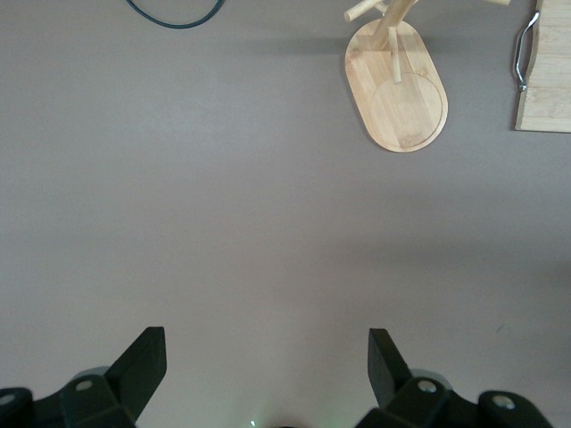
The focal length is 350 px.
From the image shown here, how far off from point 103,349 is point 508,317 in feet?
2.608

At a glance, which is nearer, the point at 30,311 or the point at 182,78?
the point at 182,78

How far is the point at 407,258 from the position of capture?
0.627m

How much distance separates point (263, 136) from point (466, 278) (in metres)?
0.446

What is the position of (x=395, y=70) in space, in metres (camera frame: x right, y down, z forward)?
(0.163, -0.224, 0.523)

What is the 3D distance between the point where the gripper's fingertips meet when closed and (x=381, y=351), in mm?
59

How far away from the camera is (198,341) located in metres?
0.686

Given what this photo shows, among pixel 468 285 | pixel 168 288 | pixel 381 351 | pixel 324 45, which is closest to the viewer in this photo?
pixel 381 351

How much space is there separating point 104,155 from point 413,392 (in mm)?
668

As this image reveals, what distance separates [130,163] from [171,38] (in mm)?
229

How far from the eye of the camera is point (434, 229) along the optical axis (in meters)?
0.615

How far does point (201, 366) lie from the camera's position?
69.7cm

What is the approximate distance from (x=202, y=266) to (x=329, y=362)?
312mm

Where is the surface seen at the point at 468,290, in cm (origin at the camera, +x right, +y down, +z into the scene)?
(33.1, 13.3, 63.1)

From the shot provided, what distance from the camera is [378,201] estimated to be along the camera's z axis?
0.612 meters

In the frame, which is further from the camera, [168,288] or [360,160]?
[168,288]

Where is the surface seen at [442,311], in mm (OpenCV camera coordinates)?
(288, 175, 641)

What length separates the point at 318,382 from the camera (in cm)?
68.5

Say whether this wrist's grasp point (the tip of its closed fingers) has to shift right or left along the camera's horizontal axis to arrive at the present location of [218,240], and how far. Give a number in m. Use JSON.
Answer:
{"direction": "left", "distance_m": 0.120}

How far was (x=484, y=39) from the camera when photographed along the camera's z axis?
552 millimetres

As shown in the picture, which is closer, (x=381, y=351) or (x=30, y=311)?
(x=381, y=351)

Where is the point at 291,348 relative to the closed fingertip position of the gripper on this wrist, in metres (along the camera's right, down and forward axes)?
(0.016, 0.193, 0.511)

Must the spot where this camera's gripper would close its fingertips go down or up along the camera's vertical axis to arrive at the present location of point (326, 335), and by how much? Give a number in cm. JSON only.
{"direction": "down", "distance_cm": 16.5}

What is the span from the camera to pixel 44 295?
0.691m

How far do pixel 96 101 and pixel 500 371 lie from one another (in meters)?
0.902

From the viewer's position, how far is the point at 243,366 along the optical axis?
2.264ft

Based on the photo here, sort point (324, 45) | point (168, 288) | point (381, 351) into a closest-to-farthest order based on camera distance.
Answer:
point (381, 351) < point (324, 45) < point (168, 288)
